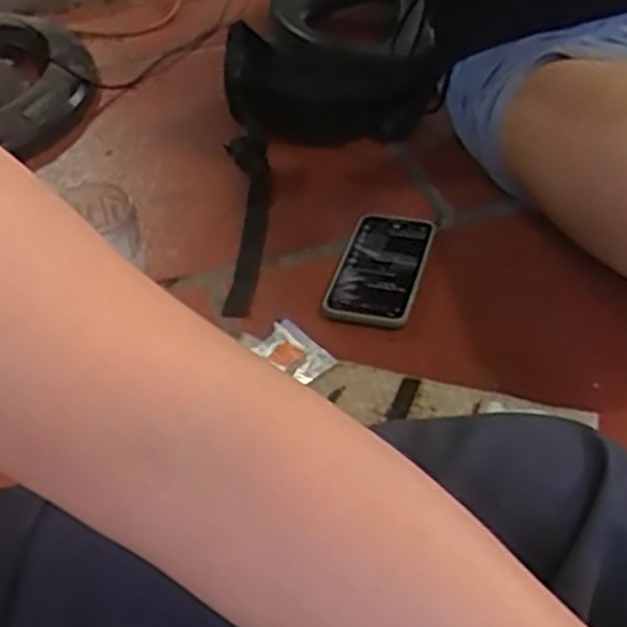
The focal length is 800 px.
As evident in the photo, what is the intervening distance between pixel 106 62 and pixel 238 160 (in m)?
0.316

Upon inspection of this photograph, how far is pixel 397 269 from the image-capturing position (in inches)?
29.98

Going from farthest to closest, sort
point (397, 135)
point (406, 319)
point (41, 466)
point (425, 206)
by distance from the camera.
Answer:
point (397, 135) → point (425, 206) → point (406, 319) → point (41, 466)

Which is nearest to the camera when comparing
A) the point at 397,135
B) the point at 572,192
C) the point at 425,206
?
the point at 572,192

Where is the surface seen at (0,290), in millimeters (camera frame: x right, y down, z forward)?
(-76, -6, 197)

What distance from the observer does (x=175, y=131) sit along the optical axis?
1033 millimetres

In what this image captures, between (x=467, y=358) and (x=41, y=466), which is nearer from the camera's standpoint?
(x=41, y=466)

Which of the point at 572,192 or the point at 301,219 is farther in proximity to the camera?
the point at 301,219

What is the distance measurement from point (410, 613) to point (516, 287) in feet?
1.789

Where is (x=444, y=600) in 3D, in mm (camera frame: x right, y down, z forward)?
(39, 84, 232)

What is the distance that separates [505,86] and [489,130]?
42mm

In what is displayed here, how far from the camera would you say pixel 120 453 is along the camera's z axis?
0.723 feet

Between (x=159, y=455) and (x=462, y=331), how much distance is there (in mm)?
528

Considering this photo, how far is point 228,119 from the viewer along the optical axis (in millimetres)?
976

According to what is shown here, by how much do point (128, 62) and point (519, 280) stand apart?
0.658 meters

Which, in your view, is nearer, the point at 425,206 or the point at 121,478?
the point at 121,478

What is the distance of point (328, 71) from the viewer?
3.208 ft

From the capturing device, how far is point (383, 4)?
1127mm

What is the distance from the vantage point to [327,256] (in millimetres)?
805

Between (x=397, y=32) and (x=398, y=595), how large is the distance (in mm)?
975

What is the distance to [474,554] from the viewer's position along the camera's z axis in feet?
0.790

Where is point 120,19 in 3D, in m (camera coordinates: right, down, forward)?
(-0.298, -0.452, 1.261)

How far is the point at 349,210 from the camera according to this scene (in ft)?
2.742
